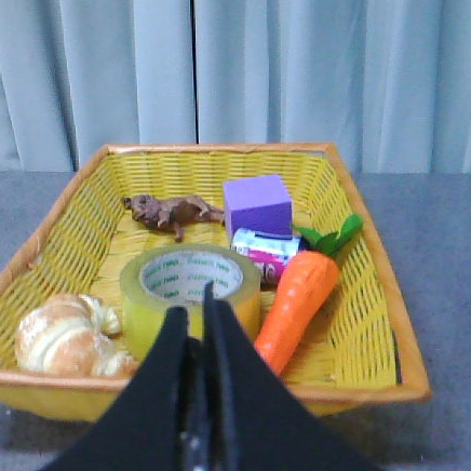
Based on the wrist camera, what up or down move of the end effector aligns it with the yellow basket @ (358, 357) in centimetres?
Down 14.9 centimeters

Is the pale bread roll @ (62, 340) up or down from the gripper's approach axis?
Down

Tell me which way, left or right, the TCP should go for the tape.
Left

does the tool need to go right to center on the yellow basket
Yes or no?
Yes

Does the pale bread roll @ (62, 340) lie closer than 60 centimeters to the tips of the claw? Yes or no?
Yes

